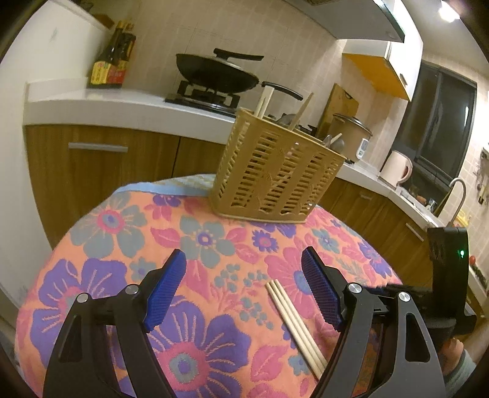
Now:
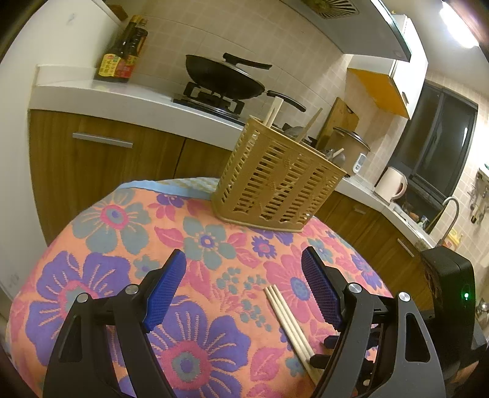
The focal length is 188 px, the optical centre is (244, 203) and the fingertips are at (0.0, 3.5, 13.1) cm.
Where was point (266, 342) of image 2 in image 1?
[267, 340]
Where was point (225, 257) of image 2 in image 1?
[224, 254]
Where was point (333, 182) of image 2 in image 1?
[333, 169]
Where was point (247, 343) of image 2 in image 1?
[247, 343]
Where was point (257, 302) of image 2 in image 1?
[258, 298]
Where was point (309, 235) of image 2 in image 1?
[313, 226]
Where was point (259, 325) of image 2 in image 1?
[260, 323]
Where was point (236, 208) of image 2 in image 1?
[233, 202]
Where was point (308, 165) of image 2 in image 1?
[304, 153]
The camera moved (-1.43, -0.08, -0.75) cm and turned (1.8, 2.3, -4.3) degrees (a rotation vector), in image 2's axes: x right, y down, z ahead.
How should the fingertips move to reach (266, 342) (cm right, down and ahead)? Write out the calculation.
Match in image 1: (267, 340)
Lens distortion: too large to triangulate
Depth ≈ 14.1 cm
Right of the camera ≈ 2.1 cm
Down from the camera ≈ 13.1 cm
Offset = (right, down, depth) − fingertips = (2.1, 13.1, 14.1) − (0.0, 3.5, 13.1) = (2.1, 9.6, 1.0) cm
Between the fingers? no
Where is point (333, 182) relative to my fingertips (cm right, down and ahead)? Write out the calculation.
Match in image 1: (333, 169)
Lens distortion: small
With the camera's turn undone = (333, 169) rotated by (-1.8, -2.3, 4.3) degrees = (326, 182)
Disparity in x = 326 − 333 = -7 px, too small to triangulate
Depth ≈ 29.9 cm
Right of the camera ≈ 15.4 cm
Down from the camera ≈ -3.6 cm
Offset = (right, down, depth) − fingertips = (15.4, -3.6, 29.9) − (0.0, 3.5, 13.1) = (15.4, -7.1, 16.8) cm
Between the fingers? no
